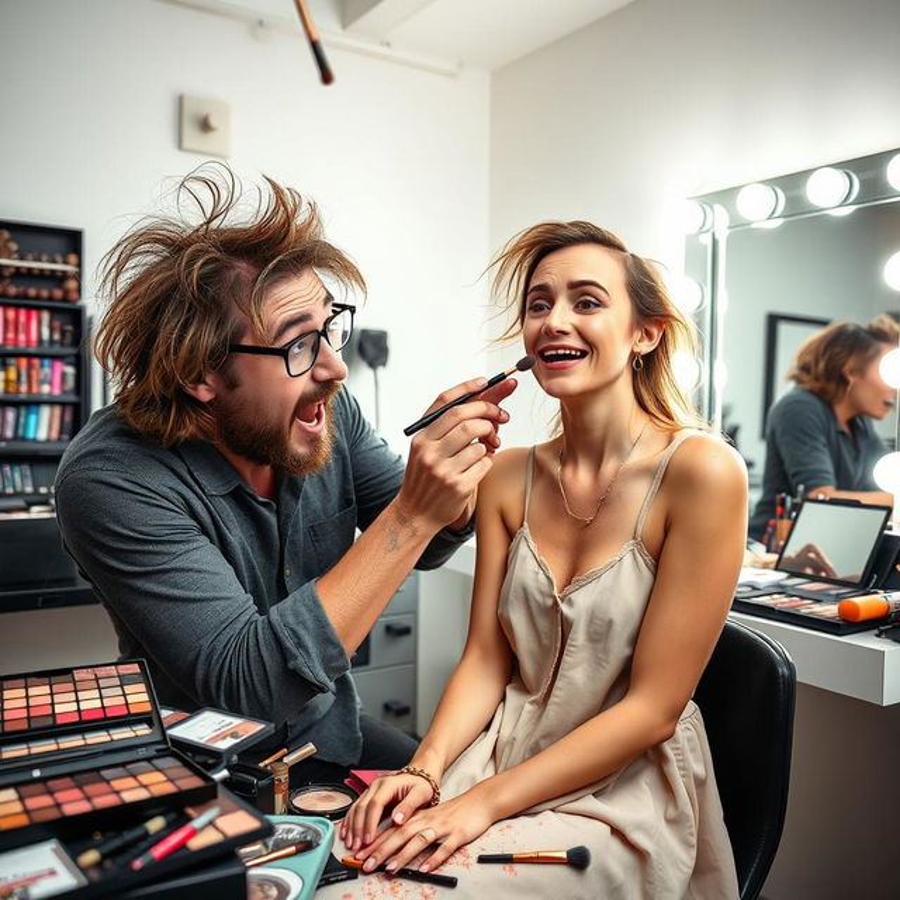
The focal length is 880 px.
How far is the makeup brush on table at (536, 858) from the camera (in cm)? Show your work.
Opposite edges: (476, 858), (591, 858)
Actual span: about 10.9 cm
Span in the image = 591 - 476 = 115 px
Depth = focal length * actual span / span in the image = 880 * 10.9 / 115 = 83.4 cm
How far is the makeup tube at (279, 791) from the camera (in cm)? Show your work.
Opposite edges: (278, 761), (282, 814)
Actual span: about 4.7 cm
Span in the image = sqrt((282 - 278)^2 + (814 - 761)^2) = 53 px
Depth = focal length * actual span / span in the image = 880 * 4.7 / 53 = 78.0 cm
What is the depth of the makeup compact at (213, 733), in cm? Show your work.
Opposite edges: (166, 735), (273, 727)
Actual span: about 8.8 cm
Span in the image = sqrt((273 - 166)^2 + (735 - 727)^2) = 107 px
Depth = focal length * actual span / span in the image = 880 * 8.8 / 107 = 72.4 cm
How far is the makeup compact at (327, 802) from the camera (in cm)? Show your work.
Opposite edges: (291, 794), (352, 805)
Actual span: about 6.2 cm
Span in the image = sqrt((352 - 291)^2 + (805 - 794)^2) = 62 px
Depth = focal length * actual span / span in the image = 880 * 6.2 / 62 = 88.0 cm
